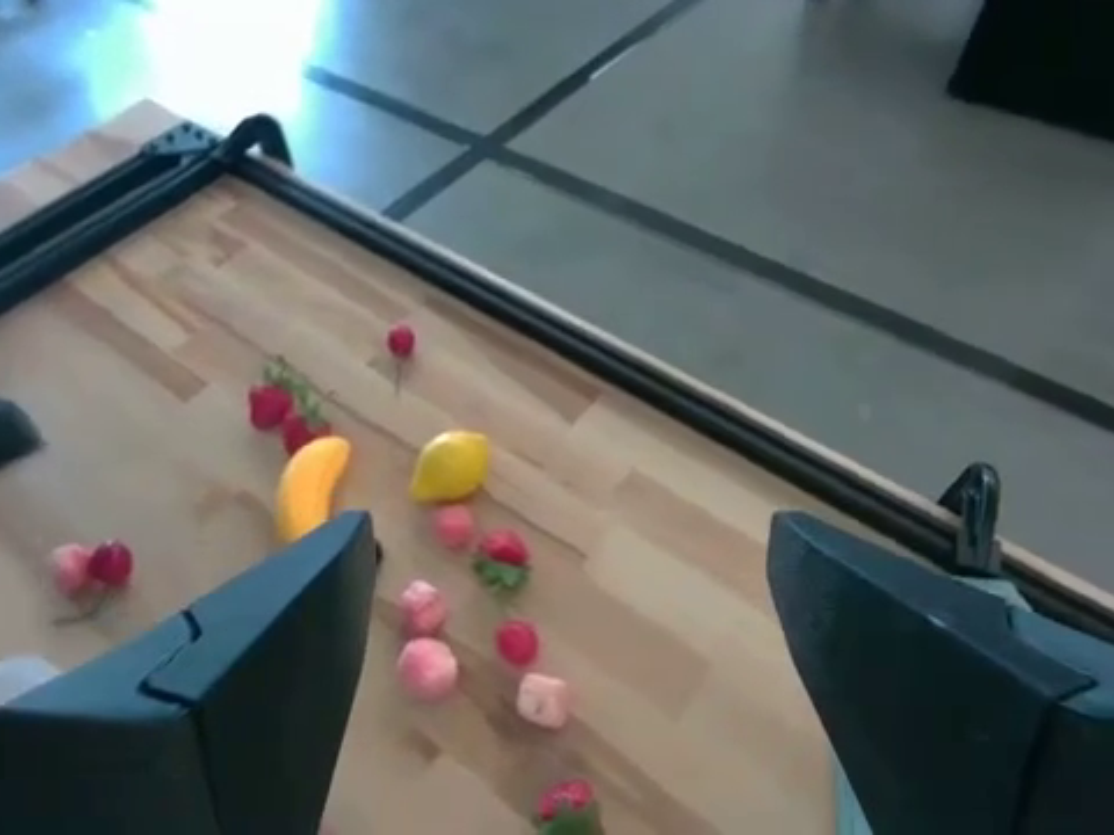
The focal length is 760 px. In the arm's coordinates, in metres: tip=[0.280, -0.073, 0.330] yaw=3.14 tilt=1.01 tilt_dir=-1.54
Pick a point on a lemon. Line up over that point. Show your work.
Lemon: pixel (451, 467)
Where the gripper would land: below the picture
Offset right in the picture ~ -0.073 m
Offset up in the picture ~ 0.219 m
Picture right, in the arm's axes = (cos(yaw), sin(yaw)) = (cos(3.14), sin(3.14)) = (-1.000, 0.002)
Picture up, in the arm's axes = (-sin(yaw), cos(yaw)) = (-0.002, -1.000)
Move = offset right * picture right + offset up * picture up = -0.073 * (-1.000, 0.002) + 0.219 * (-0.002, -1.000) = (0.073, -0.219) m
New position = tip + move = (0.280, -0.073) + (0.073, -0.219) = (0.353, -0.292) m
Length of the move = sqrt(0.073**2 + (-0.219)**2) = 0.231 m
Already lined up (within 0.02 m)? 0.231 >= 0.02, so no
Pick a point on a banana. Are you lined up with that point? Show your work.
Banana: pixel (314, 485)
Where the gripper would land: below the picture
Offset right in the picture ~ -0.162 m
Offset up in the picture ~ 0.210 m
Picture right, in the arm's axes = (cos(yaw), sin(yaw)) = (cos(3.14), sin(3.14)) = (-1.000, 0.002)
Picture up, in the arm's axes = (-sin(yaw), cos(yaw)) = (-0.002, -1.000)
Move = offset right * picture right + offset up * picture up = -0.162 * (-1.000, 0.002) + 0.210 * (-0.002, -1.000) = (0.162, -0.210) m
New position = tip + move = (0.280, -0.073) + (0.162, -0.210) = (0.442, -0.283) m
Length of the move = sqrt(0.162**2 + (-0.210)**2) = 0.265 m
Lined up (within 0.02 m)? 0.265 >= 0.02, so no
